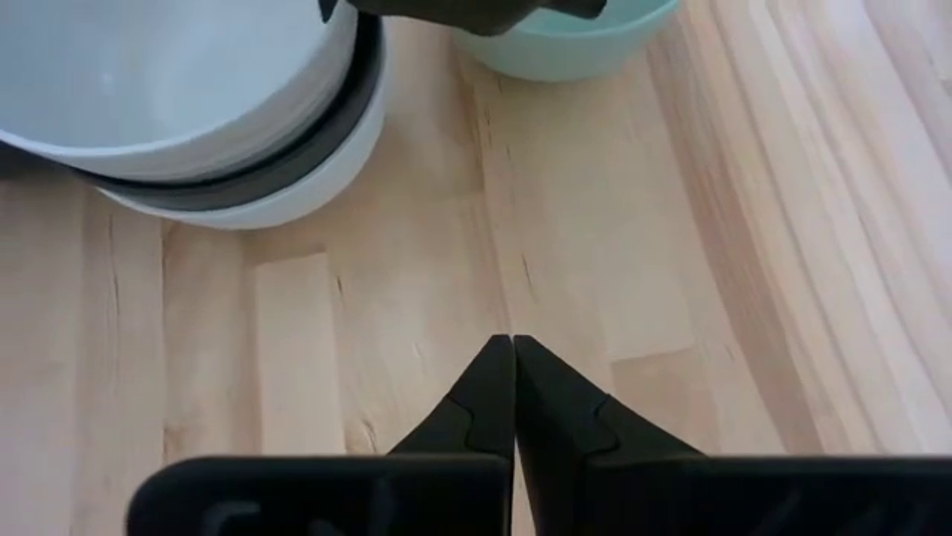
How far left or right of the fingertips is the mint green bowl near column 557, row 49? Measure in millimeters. 29 mm to the right
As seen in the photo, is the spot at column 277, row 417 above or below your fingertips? Below
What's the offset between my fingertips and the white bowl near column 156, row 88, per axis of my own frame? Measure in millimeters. 158 mm to the left, 57 mm up and 142 mm forward
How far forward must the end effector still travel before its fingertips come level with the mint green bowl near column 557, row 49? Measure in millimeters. 150 mm
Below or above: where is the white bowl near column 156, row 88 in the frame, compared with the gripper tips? Above
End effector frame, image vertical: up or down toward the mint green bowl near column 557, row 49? Up
